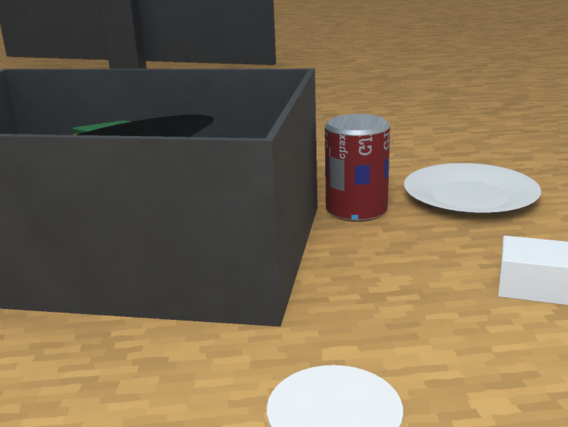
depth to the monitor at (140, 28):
110 cm
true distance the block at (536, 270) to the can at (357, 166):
23 cm
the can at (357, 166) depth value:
76 cm
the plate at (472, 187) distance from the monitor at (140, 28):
59 cm
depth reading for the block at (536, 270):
61 cm
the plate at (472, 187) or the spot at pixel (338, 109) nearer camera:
the plate at (472, 187)
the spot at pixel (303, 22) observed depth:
219 cm
